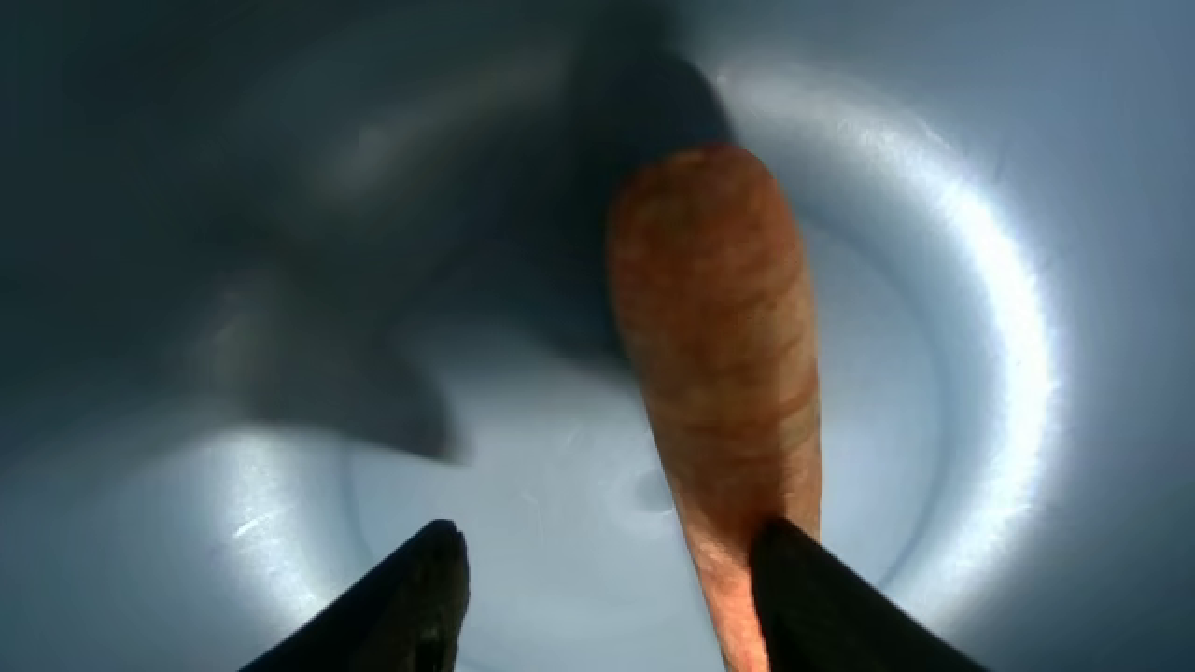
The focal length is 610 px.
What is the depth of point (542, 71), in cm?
8.2
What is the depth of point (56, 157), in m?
0.081
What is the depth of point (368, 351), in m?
0.096
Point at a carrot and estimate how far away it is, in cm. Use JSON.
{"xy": [712, 290], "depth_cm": 7.7}
